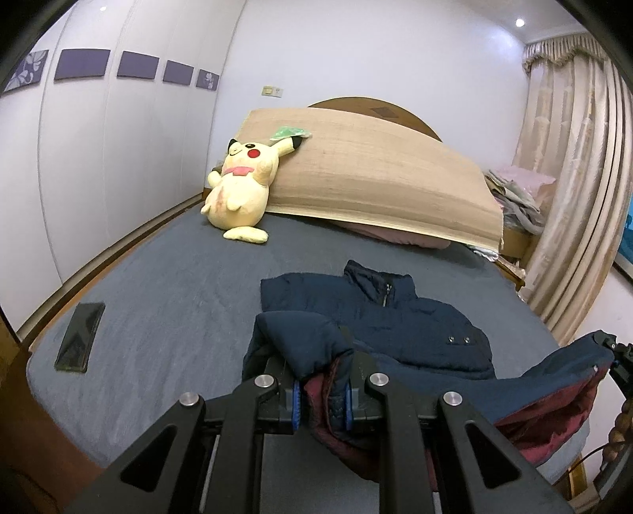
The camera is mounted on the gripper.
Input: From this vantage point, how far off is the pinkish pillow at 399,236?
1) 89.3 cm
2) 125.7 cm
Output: 1
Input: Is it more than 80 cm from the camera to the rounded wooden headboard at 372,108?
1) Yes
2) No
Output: 1
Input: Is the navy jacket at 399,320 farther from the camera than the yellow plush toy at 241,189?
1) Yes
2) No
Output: 2
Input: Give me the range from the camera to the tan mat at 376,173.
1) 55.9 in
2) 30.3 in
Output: 2
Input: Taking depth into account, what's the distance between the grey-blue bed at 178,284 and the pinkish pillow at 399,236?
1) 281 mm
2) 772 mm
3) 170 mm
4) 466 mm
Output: 2
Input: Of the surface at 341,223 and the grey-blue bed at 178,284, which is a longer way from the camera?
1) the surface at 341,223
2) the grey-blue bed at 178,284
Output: 1
